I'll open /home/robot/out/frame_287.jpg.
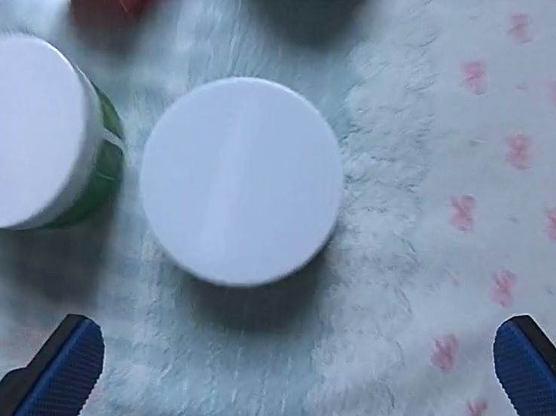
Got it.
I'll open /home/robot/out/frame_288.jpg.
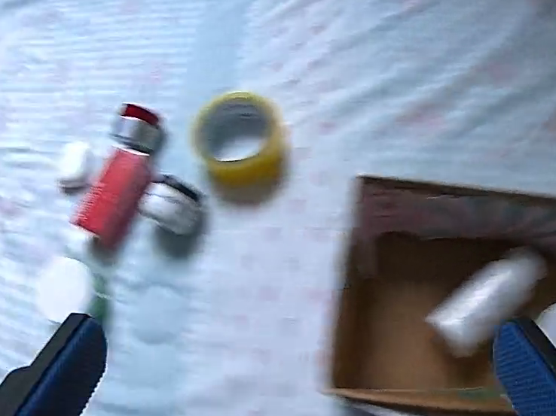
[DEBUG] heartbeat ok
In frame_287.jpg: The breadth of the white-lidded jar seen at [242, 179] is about 6.8 centimetres.
